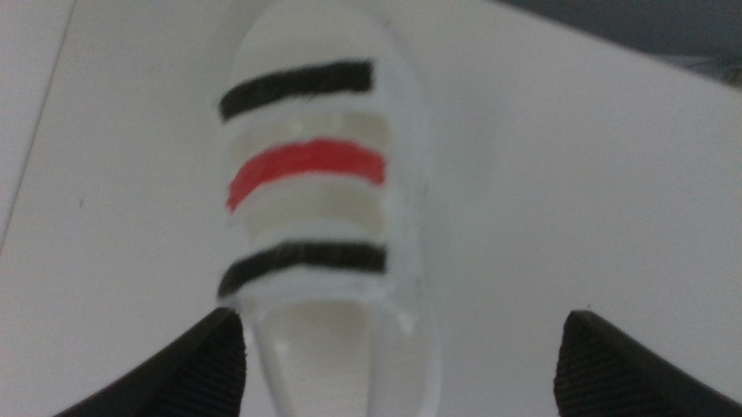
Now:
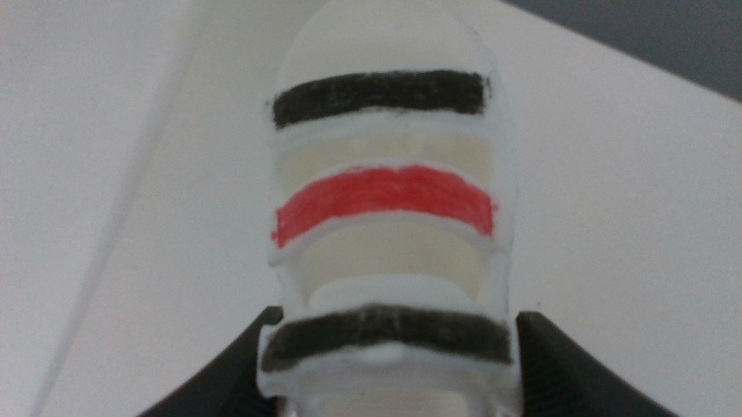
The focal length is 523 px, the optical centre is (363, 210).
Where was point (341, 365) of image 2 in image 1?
moved
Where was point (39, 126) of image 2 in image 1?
out of view
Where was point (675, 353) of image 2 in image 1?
hidden
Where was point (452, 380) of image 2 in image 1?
moved
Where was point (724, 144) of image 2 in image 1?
[645, 113]
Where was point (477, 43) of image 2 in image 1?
[377, 27]
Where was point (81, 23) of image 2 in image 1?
out of view
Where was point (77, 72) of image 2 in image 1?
out of view
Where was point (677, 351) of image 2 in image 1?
hidden
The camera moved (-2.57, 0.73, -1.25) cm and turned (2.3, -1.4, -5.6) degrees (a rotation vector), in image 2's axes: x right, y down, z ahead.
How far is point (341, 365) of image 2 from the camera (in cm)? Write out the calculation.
In image 1: it moved, so can't triangulate
Depth ≈ 8.5 cm
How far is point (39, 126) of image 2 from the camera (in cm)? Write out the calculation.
In image 1: out of view, so can't triangulate
Depth ≈ 21.6 cm
